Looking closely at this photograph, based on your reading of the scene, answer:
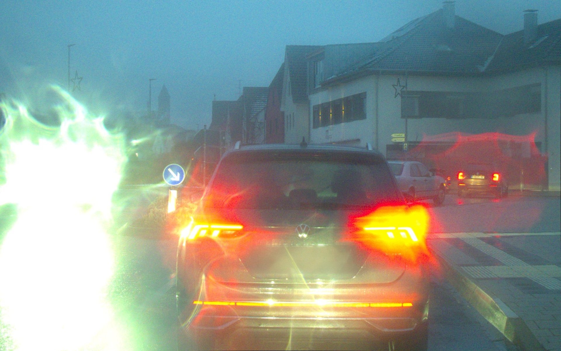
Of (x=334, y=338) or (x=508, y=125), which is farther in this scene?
(x=508, y=125)

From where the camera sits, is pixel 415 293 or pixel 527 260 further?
pixel 527 260

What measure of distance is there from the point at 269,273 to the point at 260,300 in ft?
0.60

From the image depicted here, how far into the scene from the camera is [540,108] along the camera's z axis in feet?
194

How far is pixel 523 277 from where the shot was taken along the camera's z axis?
38.5 ft

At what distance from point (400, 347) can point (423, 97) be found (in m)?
58.2

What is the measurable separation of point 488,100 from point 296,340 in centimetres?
5977

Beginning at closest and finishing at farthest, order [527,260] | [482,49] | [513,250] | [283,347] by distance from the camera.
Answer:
[283,347], [527,260], [513,250], [482,49]

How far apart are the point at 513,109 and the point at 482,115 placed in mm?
2518

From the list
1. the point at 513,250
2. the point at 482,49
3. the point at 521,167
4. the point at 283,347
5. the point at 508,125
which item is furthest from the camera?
the point at 482,49

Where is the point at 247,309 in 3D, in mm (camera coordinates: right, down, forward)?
(-198, 876, 6436)

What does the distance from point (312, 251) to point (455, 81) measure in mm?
58924

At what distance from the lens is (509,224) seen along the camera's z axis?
21331 millimetres

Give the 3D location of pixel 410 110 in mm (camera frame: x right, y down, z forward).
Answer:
(8376, -3904, 63638)

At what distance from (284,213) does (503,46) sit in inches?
2506

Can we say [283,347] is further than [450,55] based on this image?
No

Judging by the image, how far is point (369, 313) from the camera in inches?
253

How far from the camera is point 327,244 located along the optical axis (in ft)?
21.3

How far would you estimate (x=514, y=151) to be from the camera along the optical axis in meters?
62.0

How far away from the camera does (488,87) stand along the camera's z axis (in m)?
64.6

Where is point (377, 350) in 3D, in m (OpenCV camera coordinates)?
(0.63, 1.13, 6.40)

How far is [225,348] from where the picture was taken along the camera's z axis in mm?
6388

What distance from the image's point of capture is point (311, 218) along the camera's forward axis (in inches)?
255
